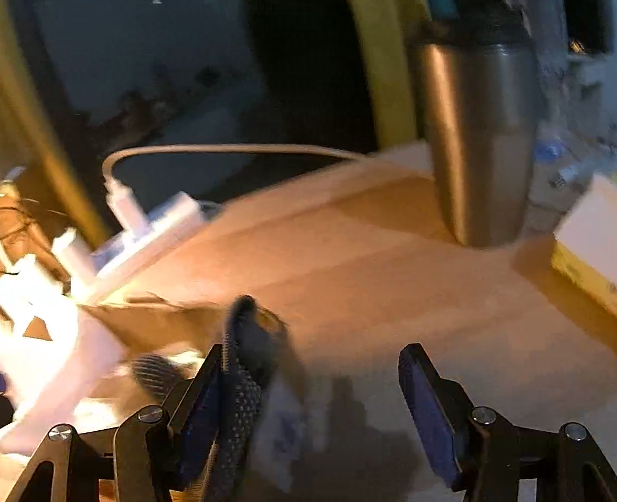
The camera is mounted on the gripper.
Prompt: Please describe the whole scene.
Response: A warmly lit wooden tabletop holds a metal tumbler, a white power strip with a cable plugged in, and an open cardboard box with fabric and other items in it. Two dark gripper fingers reach in from the bottom edge, with a piece of dark speckled fabric by the left one. A dark window or screen with yellowish edges is behind the table.

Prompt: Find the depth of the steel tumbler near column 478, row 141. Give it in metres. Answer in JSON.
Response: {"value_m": 0.178}

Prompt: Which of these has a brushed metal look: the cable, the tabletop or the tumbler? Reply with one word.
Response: Tumbler

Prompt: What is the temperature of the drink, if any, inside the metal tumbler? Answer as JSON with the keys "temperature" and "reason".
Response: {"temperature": null, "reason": "A photo can't show the temperature of what is inside the tumbler, or whether it holds a drink."}

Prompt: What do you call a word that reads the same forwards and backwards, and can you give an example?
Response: It is called a palindrome, and "level" is an example.

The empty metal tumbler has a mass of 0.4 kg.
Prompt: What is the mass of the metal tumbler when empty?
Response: 0.4 kg

